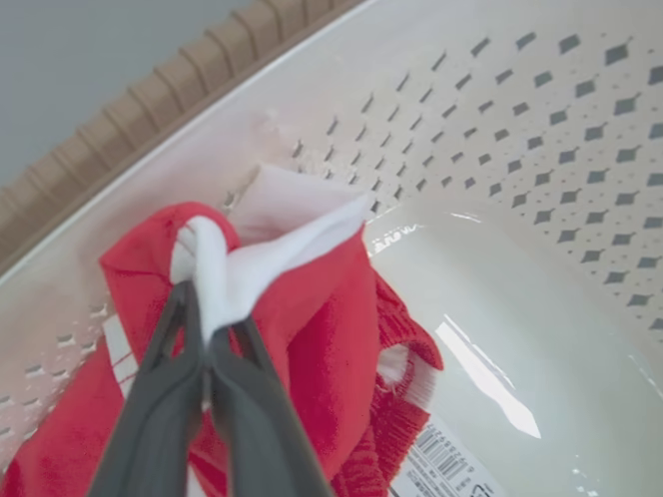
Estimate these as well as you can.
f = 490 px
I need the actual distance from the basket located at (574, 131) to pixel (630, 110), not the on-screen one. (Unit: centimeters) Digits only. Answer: 2.0
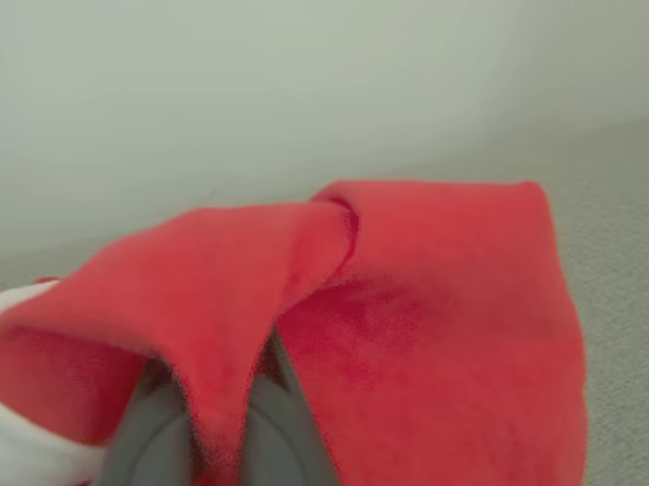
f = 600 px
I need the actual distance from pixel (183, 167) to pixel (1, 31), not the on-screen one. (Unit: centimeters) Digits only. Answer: 22.5
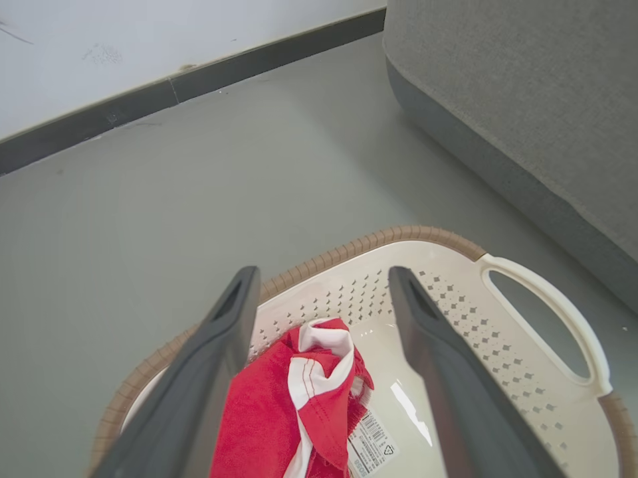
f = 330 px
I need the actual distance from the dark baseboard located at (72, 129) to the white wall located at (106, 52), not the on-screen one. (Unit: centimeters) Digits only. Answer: 12.9
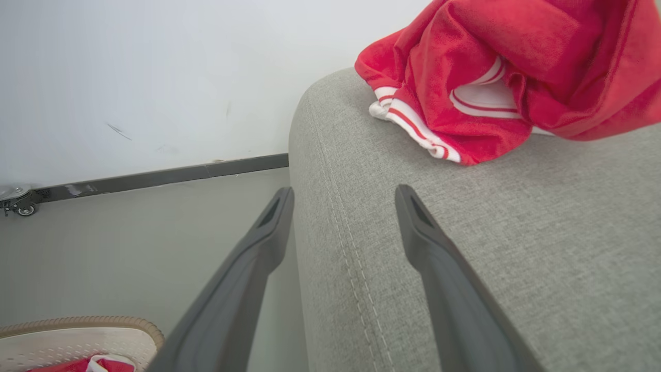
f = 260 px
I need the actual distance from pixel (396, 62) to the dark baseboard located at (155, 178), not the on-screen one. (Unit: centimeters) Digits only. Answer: 73.5
